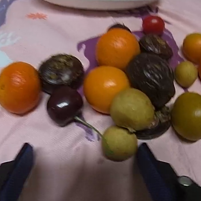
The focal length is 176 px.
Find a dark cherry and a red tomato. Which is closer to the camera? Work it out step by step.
Dark cherry: pixel (65, 105), depth ≈ 13.0 cm
Red tomato: pixel (153, 25), depth ≈ 20.1 cm
Depths: 13.0 < 20.1
Closer: dark cherry
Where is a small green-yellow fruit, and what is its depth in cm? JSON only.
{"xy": [119, 142], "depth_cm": 11.2}
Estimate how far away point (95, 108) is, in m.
0.136
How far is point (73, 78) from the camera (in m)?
0.149
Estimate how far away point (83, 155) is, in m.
0.126
